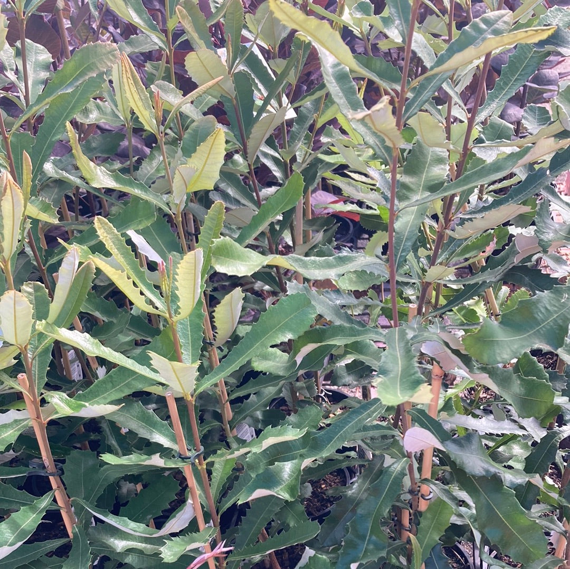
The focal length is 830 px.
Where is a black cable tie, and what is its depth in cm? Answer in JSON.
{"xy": [42, 468], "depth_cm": 93.9}
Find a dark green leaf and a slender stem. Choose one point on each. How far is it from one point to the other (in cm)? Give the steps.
Dark green leaf: pixel (265, 335), depth ≈ 79.6 cm
Slender stem: pixel (195, 439), depth ≈ 81.2 cm
Gap in the image plane ≈ 12.5 cm
Depth gap = 81.2 - 79.6 = 1.6 cm
Total distance = sqrt(gap in the image plane^2 + depth gap^2) = sqrt(12.5^2 + 1.6^2) = 12.6 cm
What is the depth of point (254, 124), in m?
0.954
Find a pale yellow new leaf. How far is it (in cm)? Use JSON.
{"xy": [490, 47], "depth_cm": 67.6}
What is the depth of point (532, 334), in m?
0.730
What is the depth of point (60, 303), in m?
0.766
